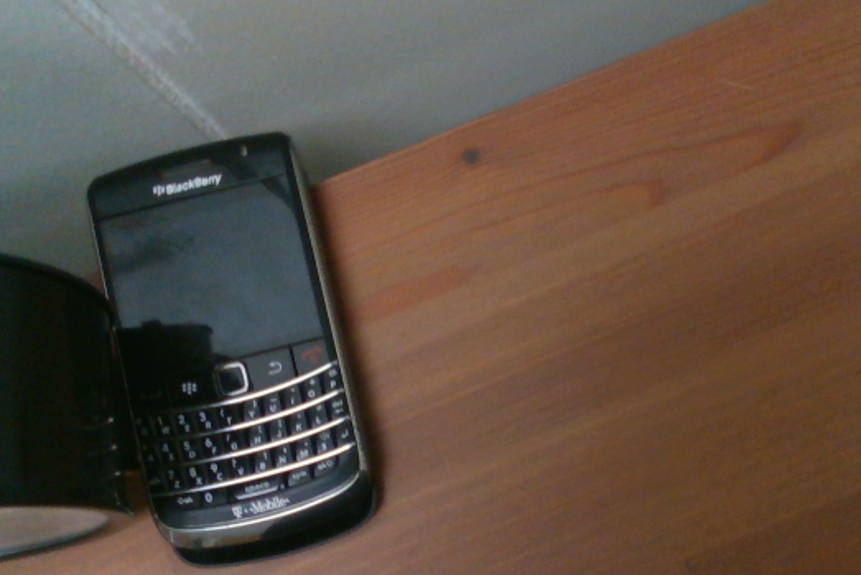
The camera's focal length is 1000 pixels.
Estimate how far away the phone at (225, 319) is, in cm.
26.2
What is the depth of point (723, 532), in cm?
26.4
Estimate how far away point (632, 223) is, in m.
0.272
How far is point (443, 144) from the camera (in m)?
0.276
